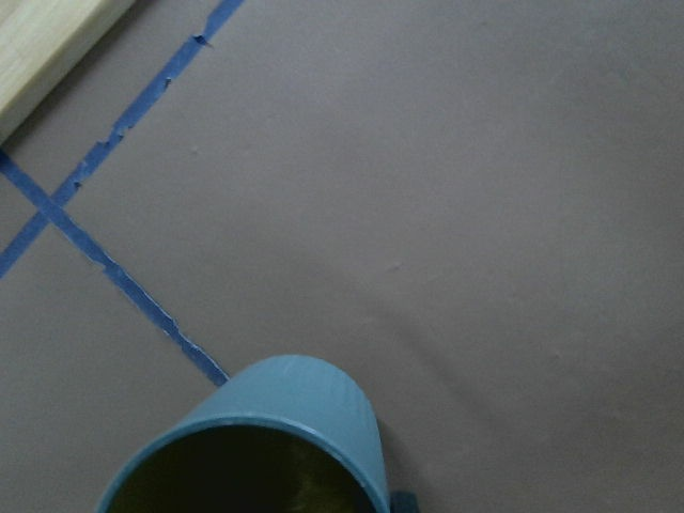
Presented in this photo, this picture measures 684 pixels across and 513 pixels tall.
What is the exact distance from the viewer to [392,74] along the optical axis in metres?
0.261

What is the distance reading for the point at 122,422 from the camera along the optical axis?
269mm

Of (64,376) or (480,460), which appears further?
(64,376)

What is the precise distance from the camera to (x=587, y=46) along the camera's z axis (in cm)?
25.1

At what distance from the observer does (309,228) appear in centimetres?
26.3

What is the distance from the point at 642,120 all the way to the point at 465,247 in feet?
0.355

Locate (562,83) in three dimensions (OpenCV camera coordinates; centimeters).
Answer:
(11.2, -8.7, 25.2)

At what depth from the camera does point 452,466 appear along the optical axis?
0.823 ft

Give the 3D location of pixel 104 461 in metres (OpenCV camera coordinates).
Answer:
(-0.131, 0.113, 0.269)

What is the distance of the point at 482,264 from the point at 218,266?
13.9 cm

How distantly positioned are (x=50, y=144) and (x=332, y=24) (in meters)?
0.171

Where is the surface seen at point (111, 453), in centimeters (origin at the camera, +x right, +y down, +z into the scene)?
(-12.6, 10.8, 26.9)

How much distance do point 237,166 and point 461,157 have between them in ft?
0.390

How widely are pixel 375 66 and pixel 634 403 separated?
0.706 feet

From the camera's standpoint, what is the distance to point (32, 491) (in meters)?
0.273

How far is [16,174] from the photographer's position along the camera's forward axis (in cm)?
27.9

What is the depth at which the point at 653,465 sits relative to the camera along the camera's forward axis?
24.1 centimetres

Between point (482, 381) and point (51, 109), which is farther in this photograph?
point (51, 109)

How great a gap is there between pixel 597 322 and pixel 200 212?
214mm

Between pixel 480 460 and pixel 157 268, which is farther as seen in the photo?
pixel 157 268

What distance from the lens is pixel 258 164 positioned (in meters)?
0.267
